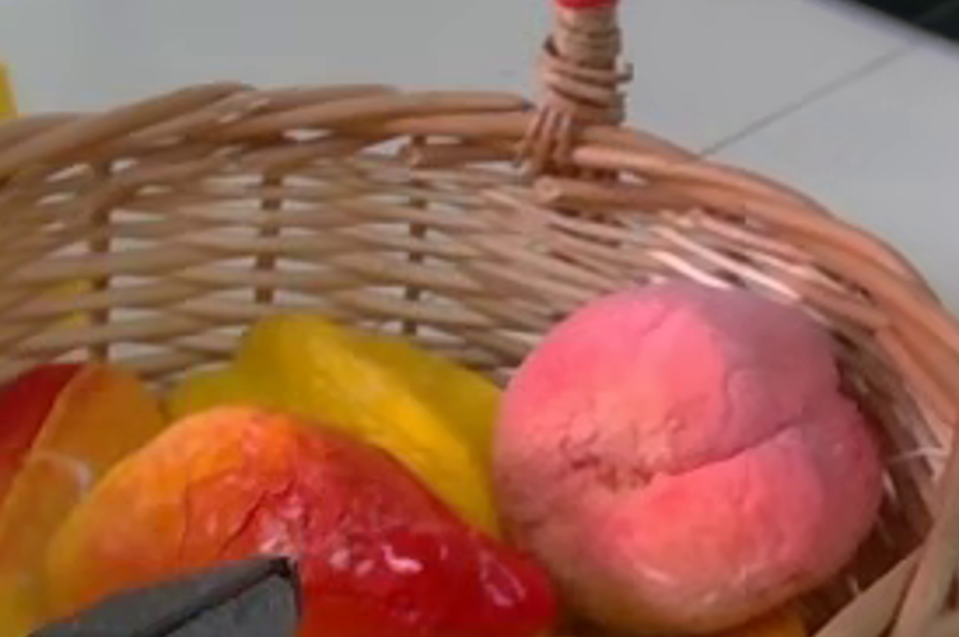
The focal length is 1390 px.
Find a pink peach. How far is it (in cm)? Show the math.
Location: (684, 449)
Endpoints: (603, 299), (755, 614)
Size in pixels = √((755 - 603)² + (614 - 299)²) = 350 px
True size ≈ 5.7 cm
Distance = focal length · true size / size in pixels = 1390 · 5.7 / 350 = 22.6 cm
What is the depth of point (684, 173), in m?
0.267
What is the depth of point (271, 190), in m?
0.277
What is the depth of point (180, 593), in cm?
9.1
